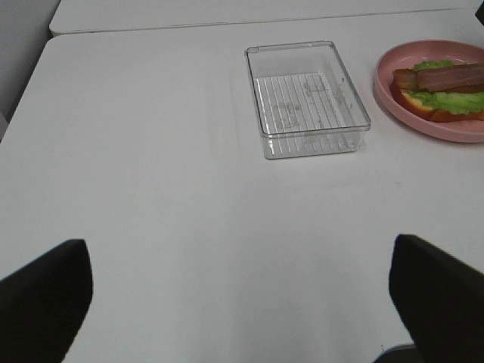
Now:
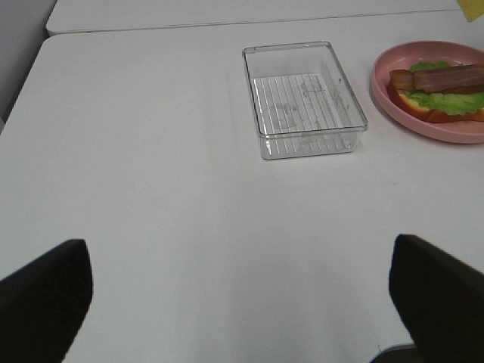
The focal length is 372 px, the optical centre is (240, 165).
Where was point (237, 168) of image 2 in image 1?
[240, 167]
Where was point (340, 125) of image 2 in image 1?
[343, 124]
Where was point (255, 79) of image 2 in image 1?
[257, 78]
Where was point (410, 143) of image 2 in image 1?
[413, 142]
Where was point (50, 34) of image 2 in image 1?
[53, 34]
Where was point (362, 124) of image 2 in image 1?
[365, 123]
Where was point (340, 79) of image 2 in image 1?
[343, 79]
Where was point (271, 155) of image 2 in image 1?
[273, 154]
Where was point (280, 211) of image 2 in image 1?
[283, 210]
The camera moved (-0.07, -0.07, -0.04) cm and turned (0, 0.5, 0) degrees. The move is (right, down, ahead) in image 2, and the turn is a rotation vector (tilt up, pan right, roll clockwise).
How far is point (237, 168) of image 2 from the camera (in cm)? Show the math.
Same point in image 1: (240, 167)
Lens distortion: small
Corrected for the turn = (240, 167) rotated by (0, -0.5, 0) degrees = (237, 167)
Parallax in y = 167 − 168 = -1 px, too small to triangulate
Estimated depth ≈ 47.1 cm
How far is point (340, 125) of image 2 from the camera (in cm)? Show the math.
Same point in image 1: (343, 124)
Lens distortion: small
Corrected for the turn = (343, 124) rotated by (0, -0.5, 0) degrees = (340, 124)
Parallax in y = 124 − 125 = -1 px, too small to triangulate
Estimated depth ≈ 51.8 cm
